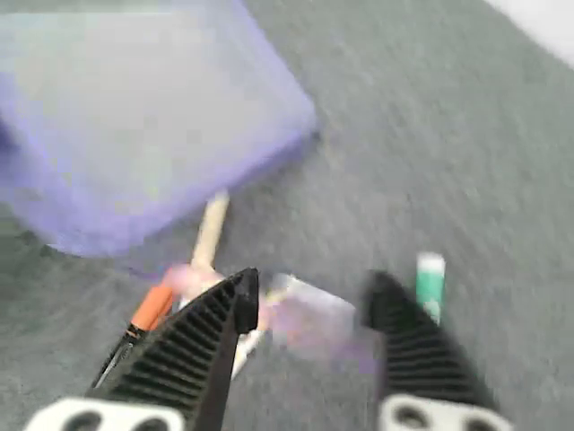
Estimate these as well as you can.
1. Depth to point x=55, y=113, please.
I'd say 28.1 centimeters.
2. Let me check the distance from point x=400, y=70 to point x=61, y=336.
Just about 33.8 centimeters.
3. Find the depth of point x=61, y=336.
Close to 24.6 centimeters.
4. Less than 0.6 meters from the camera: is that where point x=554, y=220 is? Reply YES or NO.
YES.
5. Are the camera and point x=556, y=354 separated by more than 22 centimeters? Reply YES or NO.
YES.
